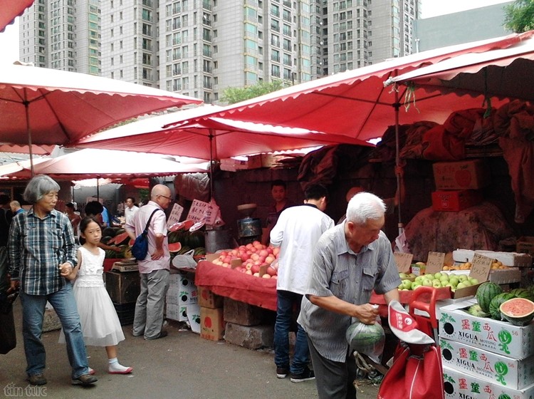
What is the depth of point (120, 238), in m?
8.039
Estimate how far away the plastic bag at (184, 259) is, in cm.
644.5
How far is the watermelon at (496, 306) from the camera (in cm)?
324.4
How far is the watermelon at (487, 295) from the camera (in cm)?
339.5
